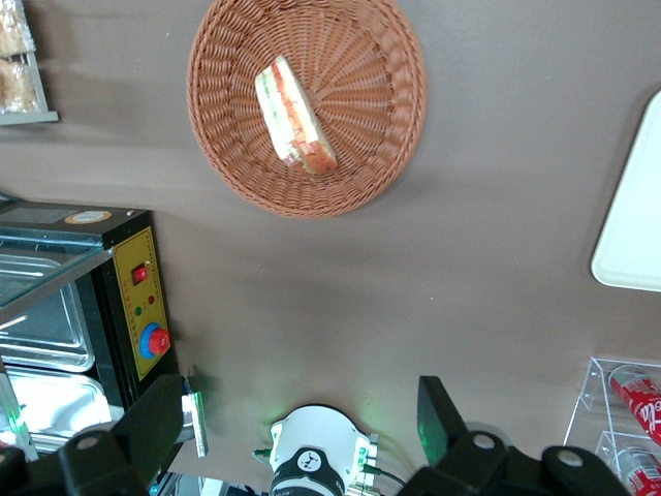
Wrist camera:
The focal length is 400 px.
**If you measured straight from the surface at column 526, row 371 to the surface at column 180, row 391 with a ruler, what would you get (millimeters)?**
Straight line: 628 millimeters.

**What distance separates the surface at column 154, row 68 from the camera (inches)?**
It's about 21.6 inches away.

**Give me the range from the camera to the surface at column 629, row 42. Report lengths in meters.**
Estimated at 0.453 meters.

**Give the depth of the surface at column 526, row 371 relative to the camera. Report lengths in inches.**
I'd say 25.3 inches.

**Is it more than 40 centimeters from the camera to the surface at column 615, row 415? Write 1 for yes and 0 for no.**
1

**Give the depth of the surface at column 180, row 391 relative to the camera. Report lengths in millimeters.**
That's 152 millimeters.

